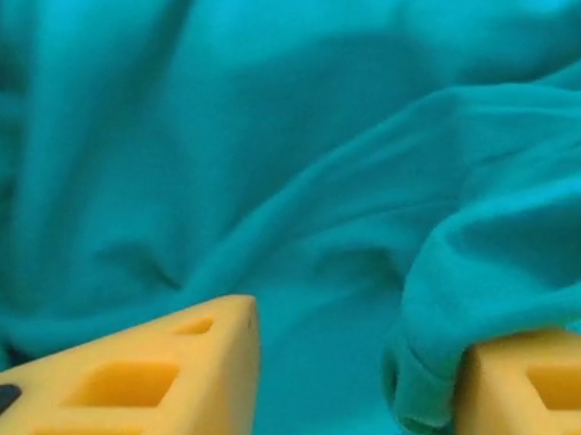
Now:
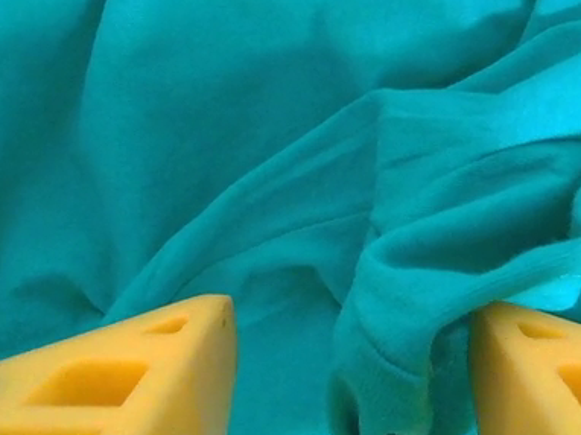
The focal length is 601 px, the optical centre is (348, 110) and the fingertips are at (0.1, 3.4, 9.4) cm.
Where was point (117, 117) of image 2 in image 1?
[202, 94]
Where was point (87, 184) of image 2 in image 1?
[168, 157]
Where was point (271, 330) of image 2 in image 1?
[345, 311]
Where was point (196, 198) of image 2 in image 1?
[275, 177]
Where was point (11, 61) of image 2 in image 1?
[106, 32]
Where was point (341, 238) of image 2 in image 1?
[417, 224]
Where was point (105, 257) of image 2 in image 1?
[181, 230]
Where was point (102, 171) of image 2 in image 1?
[185, 144]
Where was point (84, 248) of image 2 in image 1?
[162, 219]
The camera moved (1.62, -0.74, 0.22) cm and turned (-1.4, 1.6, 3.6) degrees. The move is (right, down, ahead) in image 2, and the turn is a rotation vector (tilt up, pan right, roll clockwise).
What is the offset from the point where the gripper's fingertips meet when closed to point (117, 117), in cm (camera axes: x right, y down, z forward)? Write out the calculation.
Same point in image 1: (202, 94)
Lens distortion: small
With the camera's turn undone = (202, 94) rotated by (1.4, -1.6, -3.6) degrees = (183, 89)
Disparity in x = 183 − 117 = 66 px
Pixels from centre = 183 − 348 = -165 px
Depth = (focal length × move right − pixels from centre × move ahead) / disparity = (601 × 1.62 − (-165) × 0.22) / 66 = (973.62 − (-36.3)) / 66 = 1009.92 / 66 = 15.3 cm
Right of the camera = (x − centre x) × depth / focal length = (117 − 348) × 15.3 / 601 = -5.9 cm
Down from the camera = (y − centre y) × depth / focal length = (117 − 110) × 15.3 / 601 = 0.2 cm
From the fingertips = (right, down, depth) − fingertips = (-5.9, 0.2, 15.3) − (0.1, 3.4, 9.4) = (-6.0, -3.2, 5.9) cm
If I closed now, would that point be between the fingertips? no
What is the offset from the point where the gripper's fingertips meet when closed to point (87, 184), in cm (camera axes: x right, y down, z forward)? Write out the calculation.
Same point in image 1: (168, 157)
Lens distortion: small
With the camera's turn undone = (168, 157) rotated by (1.4, -1.6, -3.6) degrees = (153, 154)
Disparity in x = 153 − 87 = 66 px
Pixels from centre = 153 − 348 = -195 px
Depth = (focal length × move right − pixels from centre × move ahead) / disparity = (601 × 1.62 − (-195) × 0.22) / 66 = (973.62 − (-42.9)) / 66 = 1016.52 / 66 = 15.4 cm
Right of the camera = (x − centre x) × depth / focal length = (87 − 348) × 15.4 / 601 = -6.7 cm
Down from the camera = (y − centre y) × depth / focal length = (184 − 110) × 15.4 / 601 = 1.9 cm
From the fingertips = (right, down, depth) − fingertips = (-6.7, 1.9, 15.4) − (0.1, 3.4, 9.4) = (-6.8, -1.5, 6.0) cm
If I closed now, would that point be between the fingertips? no
